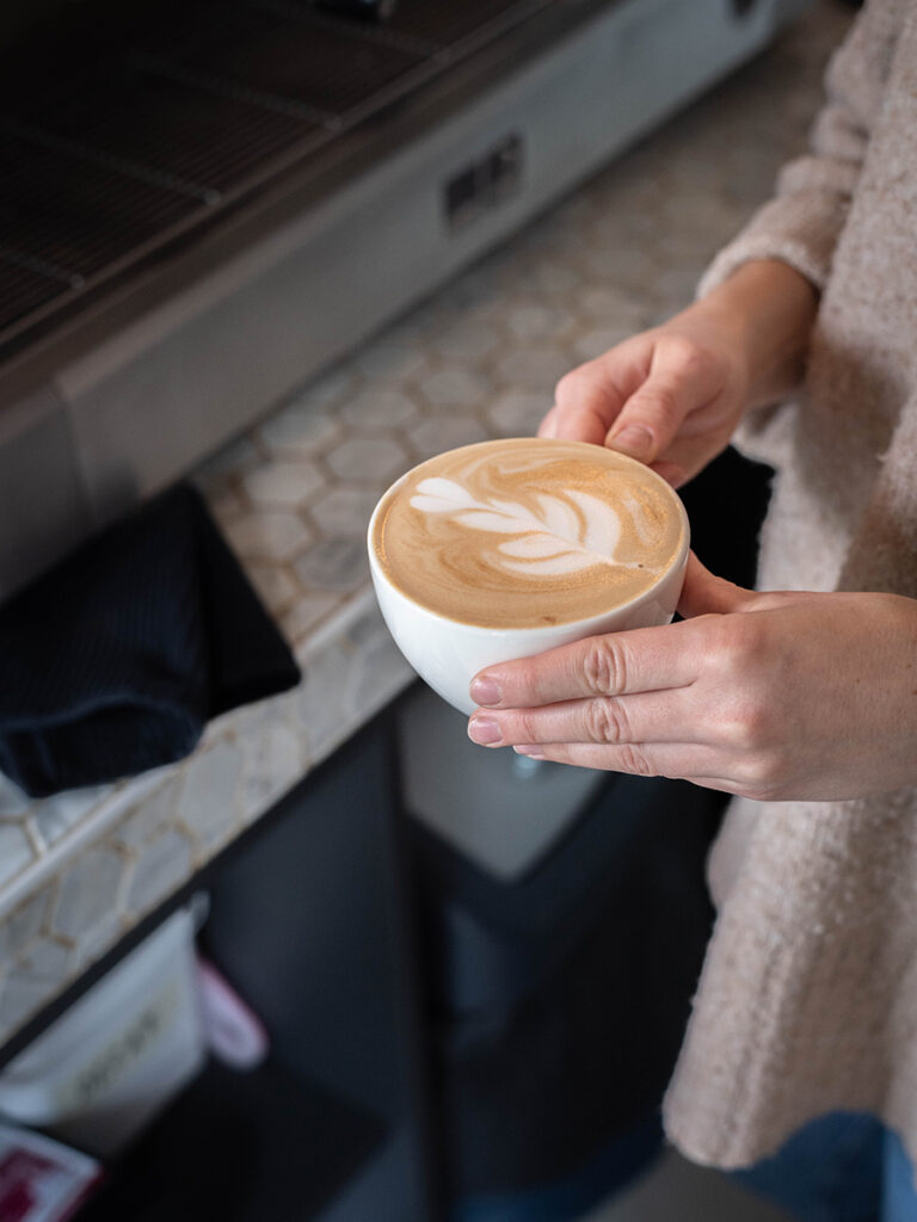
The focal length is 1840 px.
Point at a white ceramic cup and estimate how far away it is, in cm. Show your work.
Position in the image: (494, 646)
Endpoints: (394, 639), (677, 602)
Span in pixels = sqrt((677 - 394)**2 + (639 - 602)**2) = 285 px
Physical span ~ 9.1 cm
Depth = focal length * physical span / span in pixels = 1840 * 9.1 / 285 = 58.8 cm
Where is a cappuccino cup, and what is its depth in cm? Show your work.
Position in the image: (522, 555)
Endpoints: (375, 590), (685, 516)
Span in pixels = sqrt((685 - 375)**2 + (590 - 516)**2) = 319 px
Physical span ~ 10.6 cm
Depth = focal length * physical span / span in pixels = 1840 * 10.6 / 319 = 61.1 cm
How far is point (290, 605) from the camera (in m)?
0.84
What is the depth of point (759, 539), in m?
0.78
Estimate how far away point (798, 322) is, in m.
0.76
